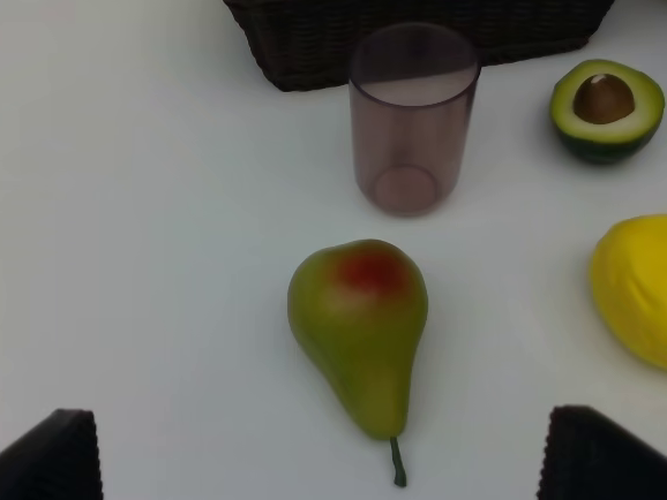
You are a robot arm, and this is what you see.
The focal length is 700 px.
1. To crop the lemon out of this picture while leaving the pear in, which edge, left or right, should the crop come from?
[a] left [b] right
[b] right
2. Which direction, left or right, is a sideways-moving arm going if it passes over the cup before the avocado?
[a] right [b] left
[a] right
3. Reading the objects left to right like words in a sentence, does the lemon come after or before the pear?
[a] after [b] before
[a] after
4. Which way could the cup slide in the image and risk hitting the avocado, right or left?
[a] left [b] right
[b] right
